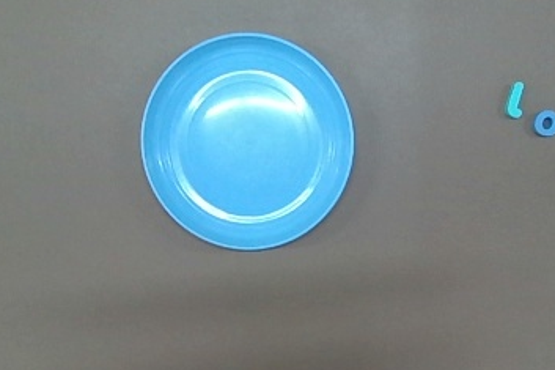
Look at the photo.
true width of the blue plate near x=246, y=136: 197 millimeters
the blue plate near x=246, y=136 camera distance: 584 millimeters
